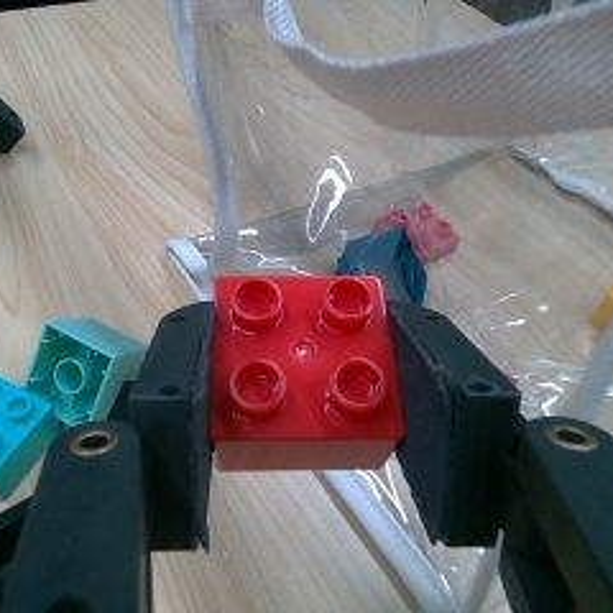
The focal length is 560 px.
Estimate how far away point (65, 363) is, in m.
0.203
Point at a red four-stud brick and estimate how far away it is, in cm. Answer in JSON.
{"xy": [302, 374], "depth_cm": 9.5}
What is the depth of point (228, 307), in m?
0.106
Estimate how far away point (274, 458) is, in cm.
9.5
